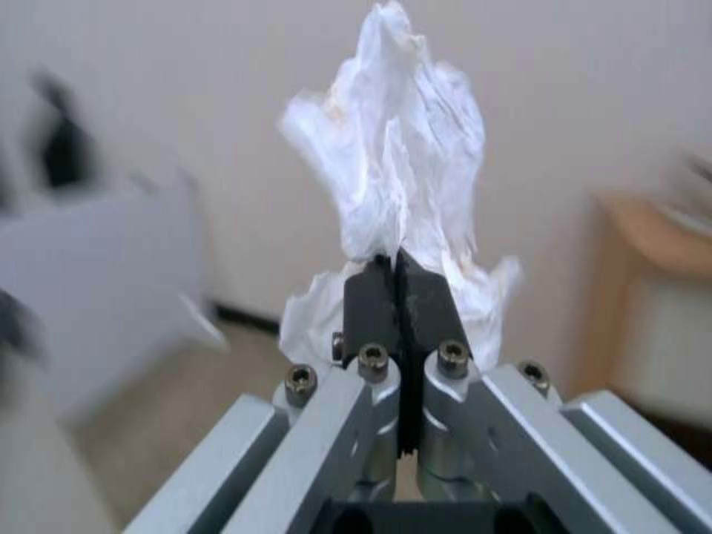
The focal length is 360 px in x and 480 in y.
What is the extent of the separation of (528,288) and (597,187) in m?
0.221

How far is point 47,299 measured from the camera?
2.763ft

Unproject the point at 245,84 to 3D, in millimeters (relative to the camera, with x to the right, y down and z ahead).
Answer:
(-312, -389, 1011)

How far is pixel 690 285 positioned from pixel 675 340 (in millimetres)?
61

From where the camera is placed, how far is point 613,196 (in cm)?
69.7

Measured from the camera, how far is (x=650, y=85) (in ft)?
2.229

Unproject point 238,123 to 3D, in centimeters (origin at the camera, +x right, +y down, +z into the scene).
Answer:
(-34.7, -31.9, 105.6)

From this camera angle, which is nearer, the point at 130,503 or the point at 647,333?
the point at 647,333

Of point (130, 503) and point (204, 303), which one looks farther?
point (204, 303)

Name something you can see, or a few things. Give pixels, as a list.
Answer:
- tissue (393, 163)

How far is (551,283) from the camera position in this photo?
841mm

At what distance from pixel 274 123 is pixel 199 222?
0.418 meters

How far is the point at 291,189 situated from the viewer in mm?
1045

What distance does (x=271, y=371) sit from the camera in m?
1.060

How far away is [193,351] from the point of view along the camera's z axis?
114.5 centimetres

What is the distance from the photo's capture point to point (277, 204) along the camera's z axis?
107.9 centimetres

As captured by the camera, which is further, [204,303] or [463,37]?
[204,303]

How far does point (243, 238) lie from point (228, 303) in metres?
0.223
